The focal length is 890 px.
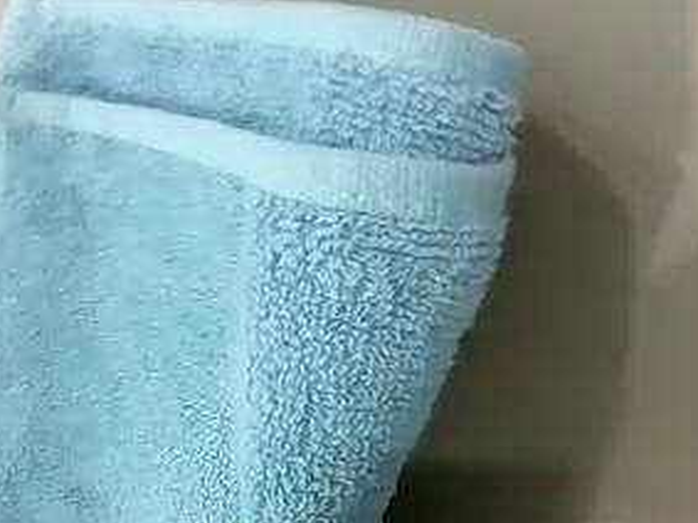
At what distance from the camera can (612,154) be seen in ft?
0.46

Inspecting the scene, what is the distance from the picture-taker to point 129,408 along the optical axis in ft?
0.59

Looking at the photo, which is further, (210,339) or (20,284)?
(20,284)

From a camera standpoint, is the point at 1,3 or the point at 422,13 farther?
the point at 1,3

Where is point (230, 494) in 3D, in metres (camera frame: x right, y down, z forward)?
(-0.022, 0.044, 0.164)

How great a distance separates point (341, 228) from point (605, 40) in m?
0.06

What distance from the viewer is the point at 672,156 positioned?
133 mm

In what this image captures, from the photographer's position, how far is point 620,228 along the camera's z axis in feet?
0.46

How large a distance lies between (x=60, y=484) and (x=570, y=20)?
0.15 meters

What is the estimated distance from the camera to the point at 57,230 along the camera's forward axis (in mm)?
187

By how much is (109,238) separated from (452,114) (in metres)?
0.09

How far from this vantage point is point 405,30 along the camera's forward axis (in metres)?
0.12

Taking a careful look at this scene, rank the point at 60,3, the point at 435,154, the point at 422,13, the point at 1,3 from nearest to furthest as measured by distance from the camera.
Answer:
the point at 435,154
the point at 422,13
the point at 60,3
the point at 1,3

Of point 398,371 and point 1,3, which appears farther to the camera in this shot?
point 1,3

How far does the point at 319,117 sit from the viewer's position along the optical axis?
13.1 centimetres

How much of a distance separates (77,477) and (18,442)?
23mm

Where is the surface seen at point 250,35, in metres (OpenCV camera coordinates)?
(-0.016, -0.037, 0.144)

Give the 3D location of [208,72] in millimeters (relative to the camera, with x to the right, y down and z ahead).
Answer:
(-24, -33, 154)

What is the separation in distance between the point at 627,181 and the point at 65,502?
0.14 m

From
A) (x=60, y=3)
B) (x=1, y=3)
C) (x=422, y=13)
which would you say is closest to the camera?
(x=422, y=13)

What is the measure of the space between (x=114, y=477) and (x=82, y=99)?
81 mm

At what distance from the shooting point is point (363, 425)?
0.12m

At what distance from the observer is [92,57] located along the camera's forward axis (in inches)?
7.00
